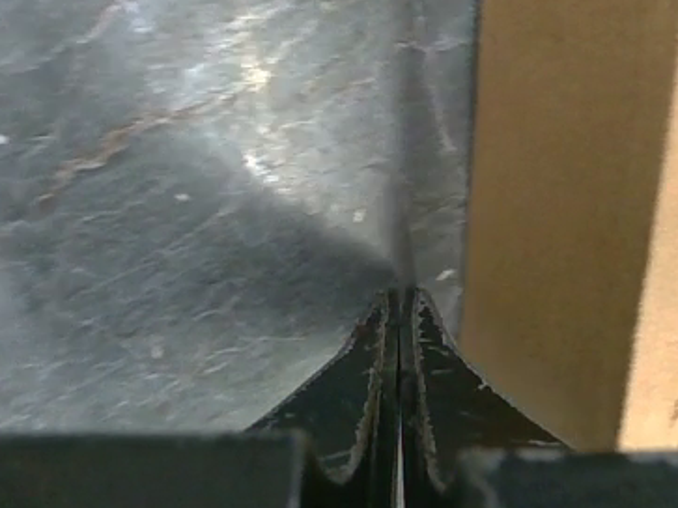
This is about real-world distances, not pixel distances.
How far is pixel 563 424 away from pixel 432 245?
4.5 cm

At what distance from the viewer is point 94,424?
13.6 cm

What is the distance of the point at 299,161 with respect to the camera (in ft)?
0.440

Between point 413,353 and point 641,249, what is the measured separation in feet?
0.123

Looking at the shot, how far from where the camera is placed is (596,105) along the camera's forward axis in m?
0.110

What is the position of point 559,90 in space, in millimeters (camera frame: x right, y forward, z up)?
(37, 117, 27)

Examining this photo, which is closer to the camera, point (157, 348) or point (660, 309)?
point (660, 309)

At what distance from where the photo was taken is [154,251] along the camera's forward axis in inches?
5.09

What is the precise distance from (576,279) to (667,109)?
0.035 metres

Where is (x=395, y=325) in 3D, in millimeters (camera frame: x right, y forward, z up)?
(10, 127, -12)

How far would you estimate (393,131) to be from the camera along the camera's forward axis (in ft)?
0.457

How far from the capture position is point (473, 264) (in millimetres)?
153

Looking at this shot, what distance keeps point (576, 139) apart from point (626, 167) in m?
0.012

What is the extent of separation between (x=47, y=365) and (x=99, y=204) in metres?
0.029

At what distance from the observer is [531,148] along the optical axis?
0.127m

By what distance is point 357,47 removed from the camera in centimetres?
13.1

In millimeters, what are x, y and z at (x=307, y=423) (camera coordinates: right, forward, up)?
(-3, 85, -19)

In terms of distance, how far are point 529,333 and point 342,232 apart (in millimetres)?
40

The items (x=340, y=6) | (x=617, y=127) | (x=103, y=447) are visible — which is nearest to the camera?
(x=103, y=447)

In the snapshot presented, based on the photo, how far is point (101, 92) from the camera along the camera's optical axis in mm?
117

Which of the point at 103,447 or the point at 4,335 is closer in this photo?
the point at 103,447

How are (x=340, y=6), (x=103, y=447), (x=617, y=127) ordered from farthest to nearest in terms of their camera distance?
(x=340, y=6)
(x=617, y=127)
(x=103, y=447)

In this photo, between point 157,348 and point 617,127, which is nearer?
point 617,127
